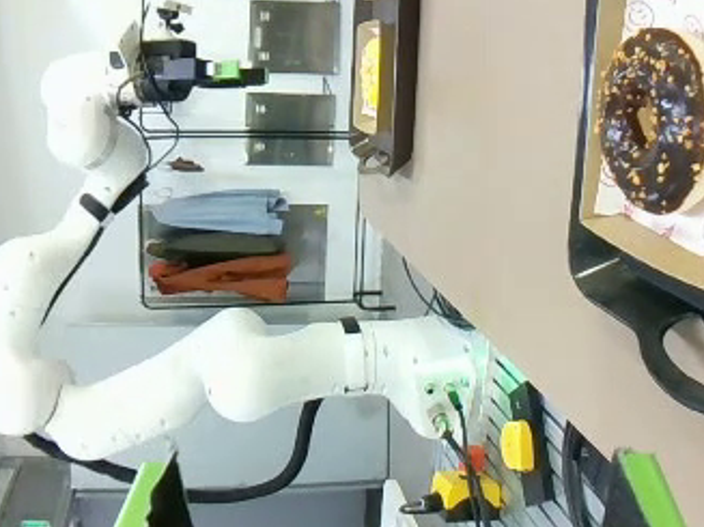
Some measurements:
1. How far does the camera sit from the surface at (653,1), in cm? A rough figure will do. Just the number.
36
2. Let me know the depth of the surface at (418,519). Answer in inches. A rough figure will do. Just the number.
50
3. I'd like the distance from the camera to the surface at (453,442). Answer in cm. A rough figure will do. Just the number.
108
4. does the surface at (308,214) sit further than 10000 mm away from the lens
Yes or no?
no
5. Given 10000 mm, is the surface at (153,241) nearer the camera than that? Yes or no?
yes
